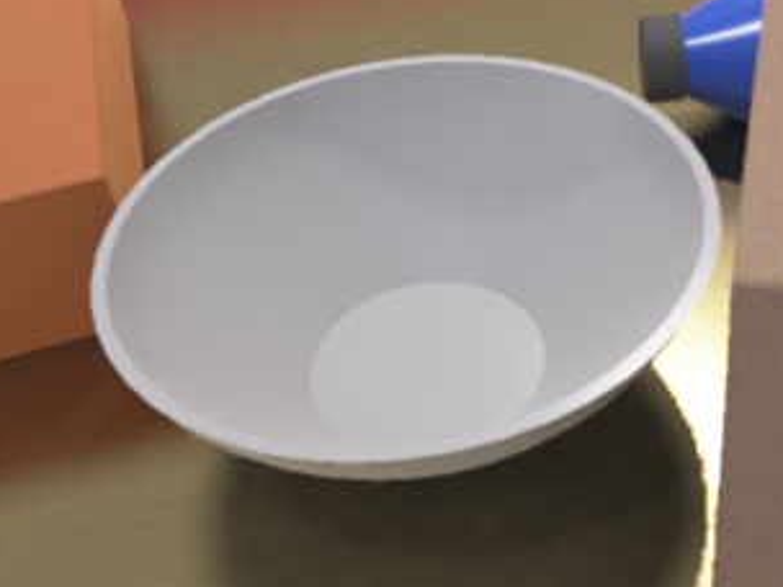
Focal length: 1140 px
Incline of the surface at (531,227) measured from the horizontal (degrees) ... 46°
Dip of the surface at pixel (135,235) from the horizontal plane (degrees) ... 67°
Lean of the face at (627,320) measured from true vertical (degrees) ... 41°
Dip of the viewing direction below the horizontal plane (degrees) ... 41°
